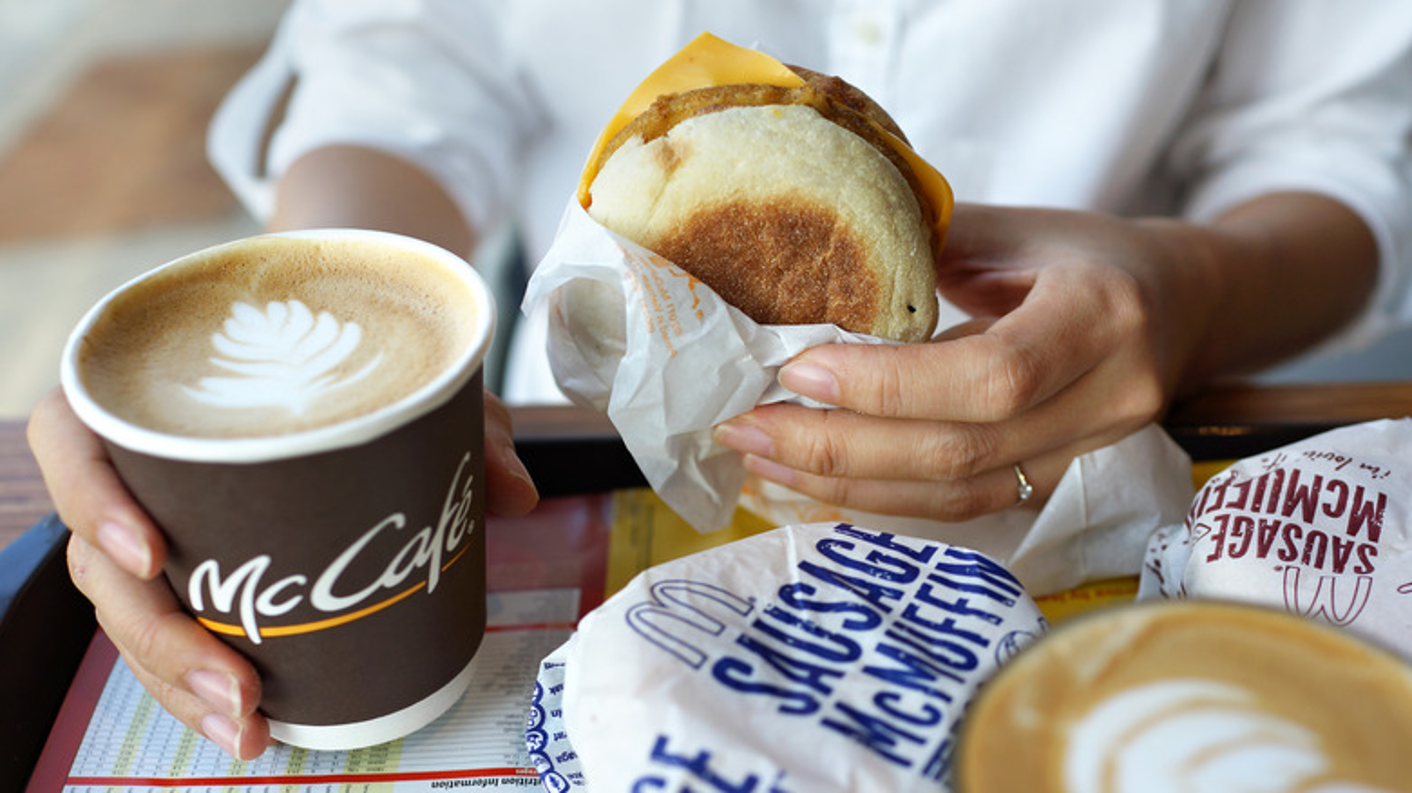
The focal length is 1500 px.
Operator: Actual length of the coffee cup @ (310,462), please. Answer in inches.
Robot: 4.5in
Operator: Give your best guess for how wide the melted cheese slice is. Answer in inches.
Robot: 3.2in
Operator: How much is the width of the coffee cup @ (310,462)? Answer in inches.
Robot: 3.0in
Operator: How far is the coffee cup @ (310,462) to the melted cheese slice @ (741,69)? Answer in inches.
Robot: 6.3in
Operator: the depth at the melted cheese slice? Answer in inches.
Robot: 15.4in
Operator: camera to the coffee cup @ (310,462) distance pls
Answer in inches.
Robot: 12.0in
